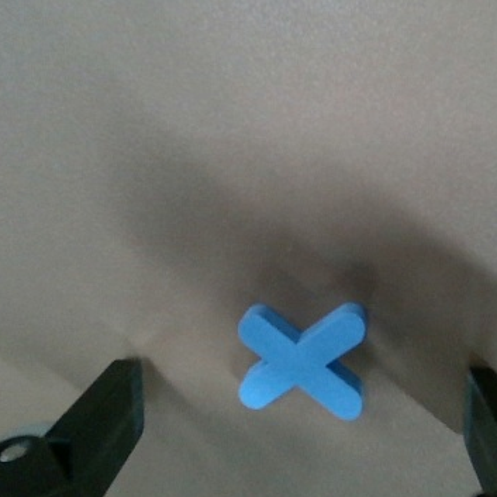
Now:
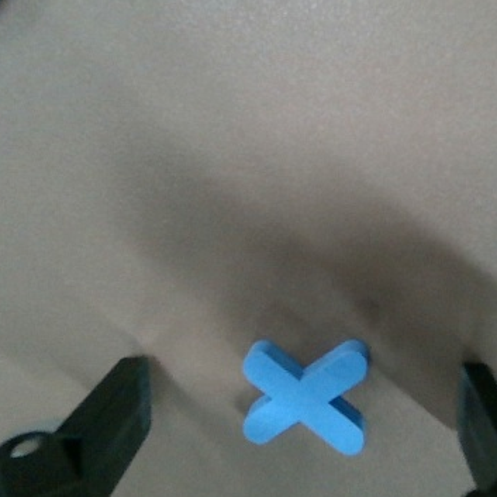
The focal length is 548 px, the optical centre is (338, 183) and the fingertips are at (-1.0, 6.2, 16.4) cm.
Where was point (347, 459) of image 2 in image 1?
[345, 425]
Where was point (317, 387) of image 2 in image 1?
[314, 350]
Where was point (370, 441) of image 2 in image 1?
[370, 414]
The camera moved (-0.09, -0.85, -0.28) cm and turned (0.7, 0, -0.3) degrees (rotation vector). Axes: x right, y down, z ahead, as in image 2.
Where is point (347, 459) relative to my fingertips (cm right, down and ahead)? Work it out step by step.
Same point in image 1: (345, 425)
Lens distortion: small
Without the rotation = (345, 425) rotated by (-0.7, 0, 0.3) degrees = (344, 433)
Parallax in y = 433 − 459 = -26 px
Pixels from centre = 433 − 183 = 250 px
Depth = (focal length × move down − pixels from centre × move ahead) / parallax = (548 × (-0.85) − 250 × (-0.28)) / (-26) = (-465.8 − (-70)) / (-26) = -395.8 / (-26) = 15.2 cm
Right of the camera = (x − centre x) × depth / focal length = (347 − 338) × 15.2 / 548 = 0.2 cm
Down from the camera = (y − centre y) × depth / focal length = (459 − 183) × 15.2 / 548 = 7.7 cm
From the fingertips = (right, down, depth) − fingertips = (0.2, 7.7, 15.2) − (-1.0, 6.2, 16.4) = (1.2, 1.5, -1.2) cm
Between the fingers? maybe
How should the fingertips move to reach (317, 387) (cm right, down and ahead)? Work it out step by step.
Same point in image 1: (314, 350)
Lens distortion: small
Without the rotation = (314, 350) rotated by (-0.7, 0, 0.3) degrees = (313, 357)
Parallax in y = 357 − 387 = -30 px
Pixels from centre = 357 − 183 = 174 px
Depth = (focal length × move down − pixels from centre × move ahead) / parallax = (548 × (-0.85) − 174 × (-0.28)) / (-30) = (-465.8 − (-48.72)) / (-30) = -417.08 / (-30) = 13.9 cm
Right of the camera = (x − centre x) × depth / focal length = (317 − 338) × 13.9 / 548 = -0.5 cm
Down from the camera = (y − centre y) × depth / focal length = (387 − 183) × 13.9 / 548 = 5.2 cm
From the fingertips = (right, down, depth) − fingertips = (-0.5, 5.2, 13.9) − (-1.0, 6.2, 16.4) = (0.5, -1.0, -2.5) cm
Between the fingers? maybe
